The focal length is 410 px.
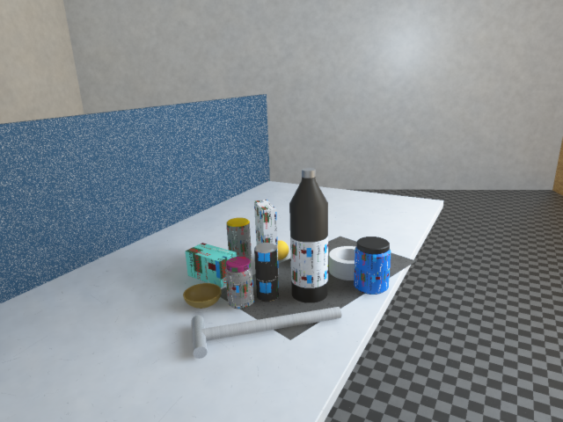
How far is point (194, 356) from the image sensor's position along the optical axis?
2.554 feet

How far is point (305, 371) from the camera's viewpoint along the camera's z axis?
740mm

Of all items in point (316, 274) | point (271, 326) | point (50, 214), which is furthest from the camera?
point (50, 214)

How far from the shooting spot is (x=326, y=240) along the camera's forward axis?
0.93 meters

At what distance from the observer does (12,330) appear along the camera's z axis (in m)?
0.89

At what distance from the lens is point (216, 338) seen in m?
0.83

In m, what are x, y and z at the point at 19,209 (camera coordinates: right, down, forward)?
(-0.648, -0.003, 1.008)

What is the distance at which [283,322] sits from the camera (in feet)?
2.80

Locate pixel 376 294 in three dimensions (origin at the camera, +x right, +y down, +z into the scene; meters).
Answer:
(0.228, 0.200, 0.981)

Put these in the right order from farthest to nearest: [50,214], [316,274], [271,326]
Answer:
[50,214], [316,274], [271,326]

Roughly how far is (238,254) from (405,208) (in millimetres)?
756

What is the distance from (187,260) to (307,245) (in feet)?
1.18

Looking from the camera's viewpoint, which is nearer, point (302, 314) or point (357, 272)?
point (302, 314)

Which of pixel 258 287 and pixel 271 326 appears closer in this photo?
pixel 271 326

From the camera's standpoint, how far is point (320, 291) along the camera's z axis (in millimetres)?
956

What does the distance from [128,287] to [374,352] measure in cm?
119.4

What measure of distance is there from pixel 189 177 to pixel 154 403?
97.8 centimetres

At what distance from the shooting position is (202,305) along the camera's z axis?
3.034ft

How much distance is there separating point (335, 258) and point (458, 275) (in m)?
1.70

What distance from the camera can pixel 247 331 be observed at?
84.0 cm

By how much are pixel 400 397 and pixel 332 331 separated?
3.025ft

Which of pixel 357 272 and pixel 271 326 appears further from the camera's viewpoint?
pixel 357 272

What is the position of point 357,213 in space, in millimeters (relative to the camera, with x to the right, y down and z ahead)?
(290, 8, 1551)
